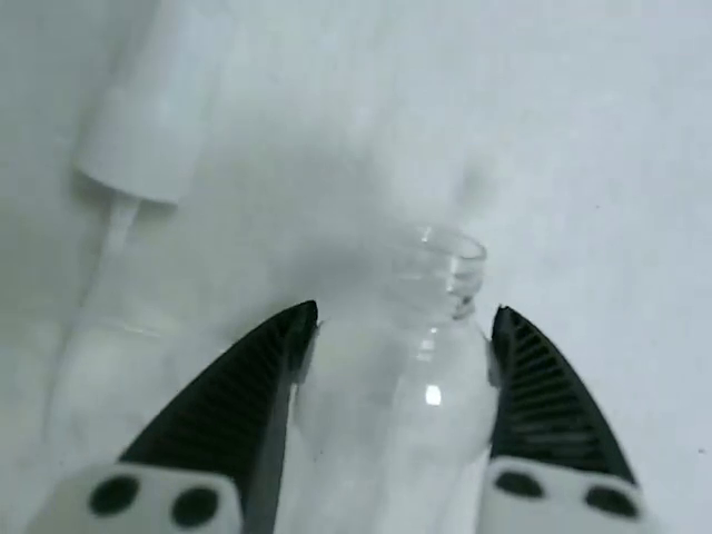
Estimate the camera's range to the spot at pixel (55, 322). A rough figure will do. Answer: 13 cm
please estimate depth for the spot at pixel (493, 49)
A rough figure will do. Answer: 13 cm
Find the depth of the spot at pixel (366, 137). A rough figure will do. Answer: 13 cm
